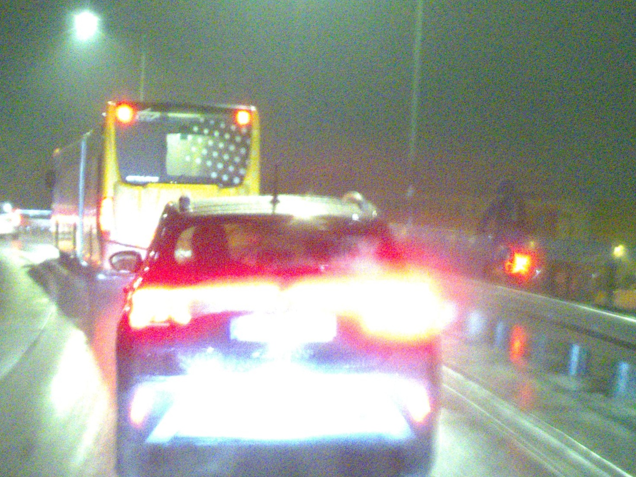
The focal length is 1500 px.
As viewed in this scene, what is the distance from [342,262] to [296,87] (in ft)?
2.81

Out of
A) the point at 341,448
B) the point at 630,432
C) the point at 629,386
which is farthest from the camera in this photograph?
the point at 629,386

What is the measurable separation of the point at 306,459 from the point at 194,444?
1.74 ft

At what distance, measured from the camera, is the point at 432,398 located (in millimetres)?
7110

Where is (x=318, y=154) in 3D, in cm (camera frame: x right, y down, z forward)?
(0, -40, 715)

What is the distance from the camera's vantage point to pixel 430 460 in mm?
7069

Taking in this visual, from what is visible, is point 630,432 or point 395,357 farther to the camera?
point 630,432

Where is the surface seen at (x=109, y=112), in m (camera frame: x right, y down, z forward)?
(-3.19, -1.92, 22.86)

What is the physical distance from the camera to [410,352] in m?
7.17

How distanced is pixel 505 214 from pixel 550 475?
503 inches

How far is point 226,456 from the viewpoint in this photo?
700cm

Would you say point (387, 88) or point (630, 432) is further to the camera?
point (630, 432)

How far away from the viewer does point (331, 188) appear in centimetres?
716

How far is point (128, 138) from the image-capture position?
22831 millimetres

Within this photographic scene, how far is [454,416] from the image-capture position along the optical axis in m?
7.14

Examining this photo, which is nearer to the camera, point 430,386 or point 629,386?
point 430,386

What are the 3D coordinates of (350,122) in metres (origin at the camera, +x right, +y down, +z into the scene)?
(0.15, -0.54, 7.06)

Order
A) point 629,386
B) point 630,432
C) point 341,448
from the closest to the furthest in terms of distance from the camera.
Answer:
point 341,448 → point 630,432 → point 629,386

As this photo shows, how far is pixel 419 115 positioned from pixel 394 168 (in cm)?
32

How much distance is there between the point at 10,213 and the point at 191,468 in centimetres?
5080

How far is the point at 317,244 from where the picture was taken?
7.12 meters

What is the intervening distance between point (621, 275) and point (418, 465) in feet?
43.4

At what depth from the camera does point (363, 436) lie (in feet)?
23.0
